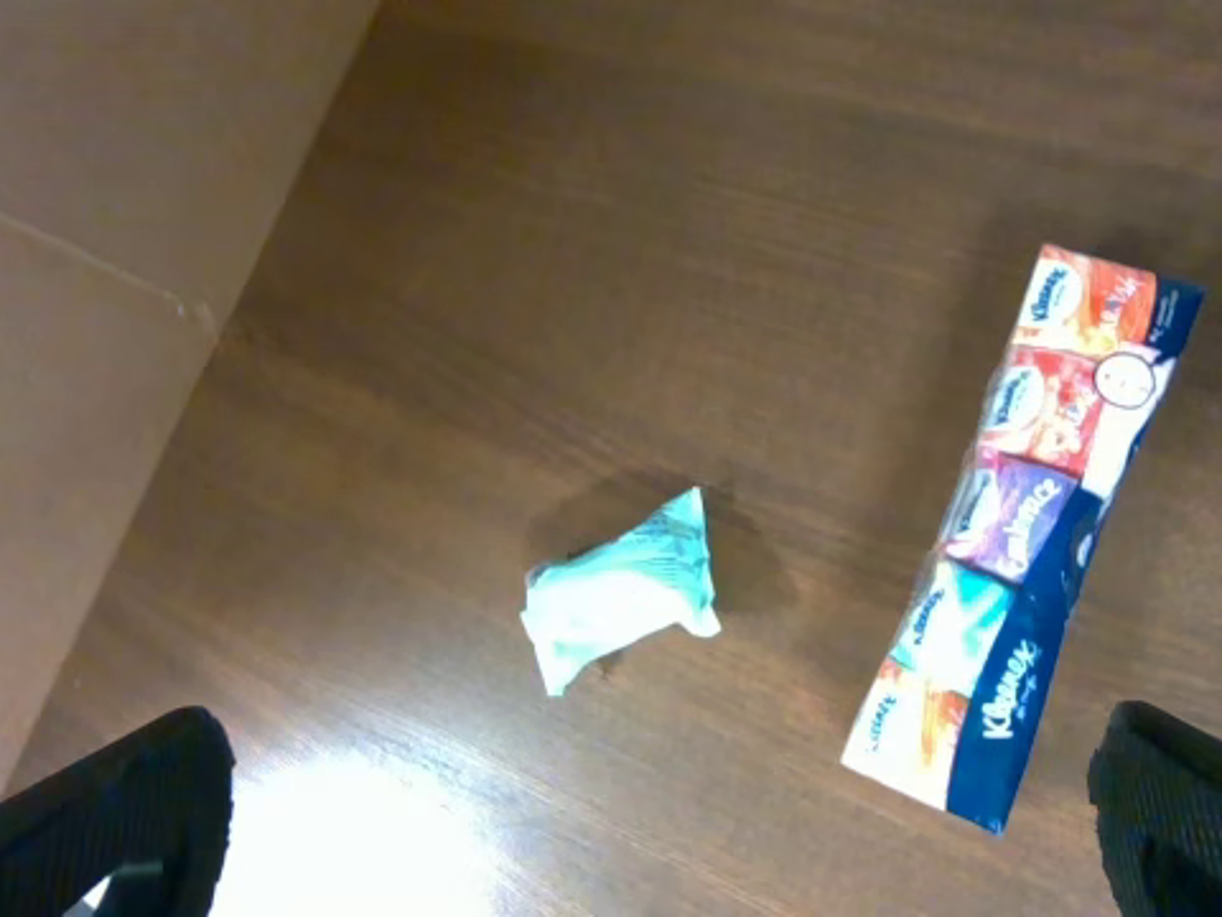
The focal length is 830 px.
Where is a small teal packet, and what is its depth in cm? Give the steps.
Pixel: (632, 587)
Edge pixels: (528, 628), (709, 559)
Apparent span = sqrt((709 - 528)^2 + (628 - 559)^2) = 194 px
Physical span ≈ 10.6 cm
Distance = focal length * physical span / apparent span = 830 * 10.6 / 194 = 45.4 cm
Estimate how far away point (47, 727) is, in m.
0.58
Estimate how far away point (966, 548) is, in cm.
37.6
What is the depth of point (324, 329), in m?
0.58
